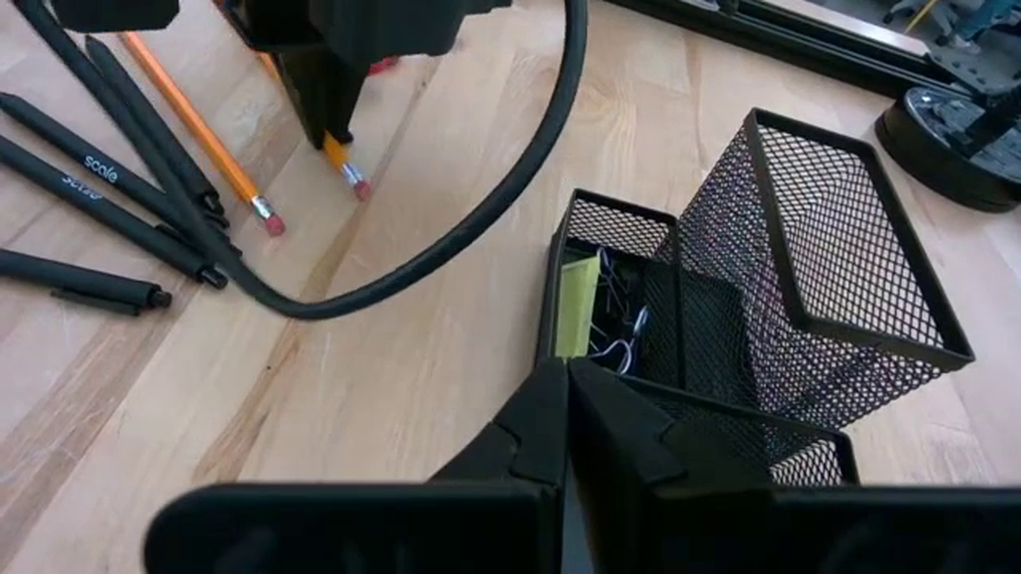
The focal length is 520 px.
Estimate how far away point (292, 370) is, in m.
0.20
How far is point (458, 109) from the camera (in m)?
0.32
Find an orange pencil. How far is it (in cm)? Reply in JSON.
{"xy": [240, 180], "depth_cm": 23.6}
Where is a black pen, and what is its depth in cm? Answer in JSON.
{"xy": [176, 254], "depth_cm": 20.4}
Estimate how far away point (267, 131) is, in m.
0.27
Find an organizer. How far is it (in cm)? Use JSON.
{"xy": [806, 329], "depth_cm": 13.9}
